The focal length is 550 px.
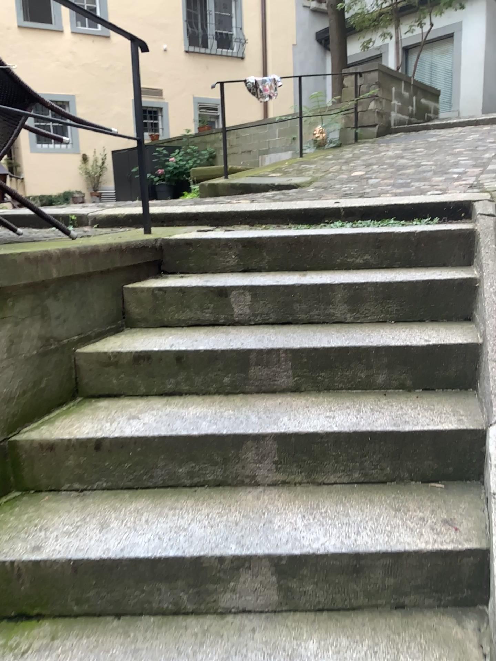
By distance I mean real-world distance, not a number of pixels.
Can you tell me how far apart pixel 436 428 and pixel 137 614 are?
3.34 feet

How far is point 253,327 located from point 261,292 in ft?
0.67

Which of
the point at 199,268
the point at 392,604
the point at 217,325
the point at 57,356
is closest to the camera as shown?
the point at 392,604

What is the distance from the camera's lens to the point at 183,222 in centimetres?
302

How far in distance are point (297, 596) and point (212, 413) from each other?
64 cm

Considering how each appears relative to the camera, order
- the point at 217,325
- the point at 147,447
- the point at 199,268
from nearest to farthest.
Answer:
the point at 147,447, the point at 217,325, the point at 199,268

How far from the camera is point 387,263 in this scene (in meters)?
2.48

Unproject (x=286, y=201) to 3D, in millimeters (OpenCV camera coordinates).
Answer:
(228, -698, 3170)

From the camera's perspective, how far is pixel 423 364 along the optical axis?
6.51 feet

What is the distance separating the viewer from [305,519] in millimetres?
1530

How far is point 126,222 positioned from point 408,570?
7.88ft

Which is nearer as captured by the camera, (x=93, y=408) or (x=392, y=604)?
(x=392, y=604)

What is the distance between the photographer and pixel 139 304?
7.56 ft

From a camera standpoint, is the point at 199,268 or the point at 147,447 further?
the point at 199,268

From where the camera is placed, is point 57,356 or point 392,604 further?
point 57,356

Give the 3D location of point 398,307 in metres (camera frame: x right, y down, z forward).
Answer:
(0.62, -0.07, 2.27)

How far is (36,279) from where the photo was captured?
1789 millimetres

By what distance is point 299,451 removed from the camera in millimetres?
1729

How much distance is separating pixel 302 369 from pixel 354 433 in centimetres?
35

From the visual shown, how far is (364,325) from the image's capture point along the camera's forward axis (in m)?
2.19

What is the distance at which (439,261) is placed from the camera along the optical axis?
2465mm

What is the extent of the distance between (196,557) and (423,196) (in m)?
2.28

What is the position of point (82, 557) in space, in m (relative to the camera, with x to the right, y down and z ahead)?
(-0.42, 0.60, 1.42)
